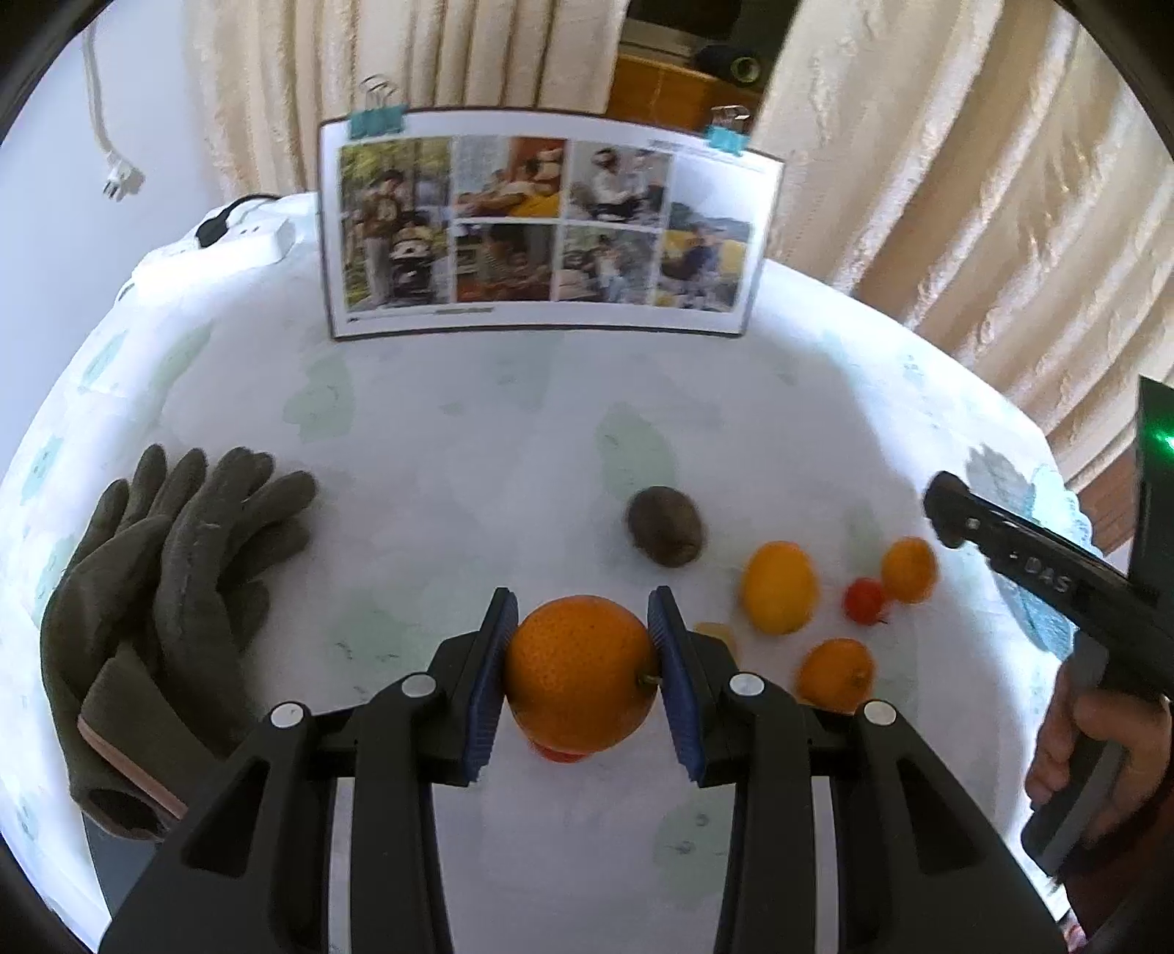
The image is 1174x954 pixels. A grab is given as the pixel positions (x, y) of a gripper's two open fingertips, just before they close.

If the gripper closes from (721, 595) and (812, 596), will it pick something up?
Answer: Yes

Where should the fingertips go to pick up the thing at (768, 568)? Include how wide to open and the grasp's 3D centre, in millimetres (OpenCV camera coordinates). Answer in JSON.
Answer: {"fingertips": [[760, 540], [784, 655]], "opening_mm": 61, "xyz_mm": [94, 55, 203]}

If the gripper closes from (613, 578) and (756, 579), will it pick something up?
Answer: No

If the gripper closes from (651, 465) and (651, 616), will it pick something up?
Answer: Yes

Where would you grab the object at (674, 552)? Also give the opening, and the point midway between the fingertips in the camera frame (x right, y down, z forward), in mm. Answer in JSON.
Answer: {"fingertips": [[608, 496], [710, 575]], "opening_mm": 62, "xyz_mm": [37, 25, 212]}

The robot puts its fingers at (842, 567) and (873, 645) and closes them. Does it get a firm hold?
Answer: Yes

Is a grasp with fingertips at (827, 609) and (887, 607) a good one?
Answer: Yes

